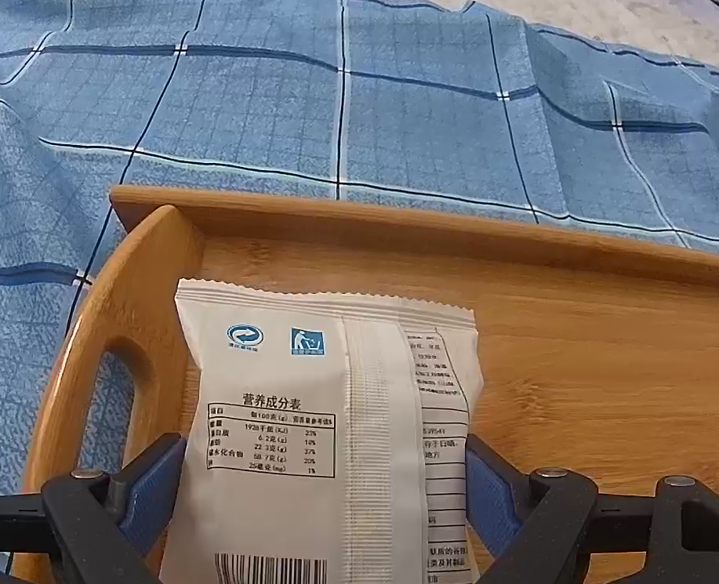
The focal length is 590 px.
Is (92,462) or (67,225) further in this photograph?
(67,225)

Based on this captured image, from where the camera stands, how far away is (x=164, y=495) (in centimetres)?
11.2

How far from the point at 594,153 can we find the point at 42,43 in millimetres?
395

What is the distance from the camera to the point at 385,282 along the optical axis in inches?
9.63

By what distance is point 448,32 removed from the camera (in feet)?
1.31

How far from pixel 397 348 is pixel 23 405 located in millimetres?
131

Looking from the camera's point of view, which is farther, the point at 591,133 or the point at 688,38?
the point at 688,38

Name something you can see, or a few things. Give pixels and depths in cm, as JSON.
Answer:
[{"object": "wooden tray", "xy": [601, 372], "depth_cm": 23.5}, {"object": "white snack packet", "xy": [326, 435], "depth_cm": 13.3}]

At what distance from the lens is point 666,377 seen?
0.24m

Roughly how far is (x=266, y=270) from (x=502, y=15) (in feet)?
0.98

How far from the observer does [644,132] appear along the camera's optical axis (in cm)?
39.6

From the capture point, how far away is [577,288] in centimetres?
26.6

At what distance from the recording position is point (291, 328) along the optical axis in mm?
154

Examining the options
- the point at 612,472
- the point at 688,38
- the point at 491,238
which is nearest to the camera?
the point at 612,472

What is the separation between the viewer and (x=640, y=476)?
204 millimetres

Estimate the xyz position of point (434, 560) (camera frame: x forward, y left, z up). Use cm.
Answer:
(12.2, -1.8, -6.1)

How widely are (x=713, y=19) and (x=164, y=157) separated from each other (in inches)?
40.22

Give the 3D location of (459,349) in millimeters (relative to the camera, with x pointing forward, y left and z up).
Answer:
(163, -28, -16)
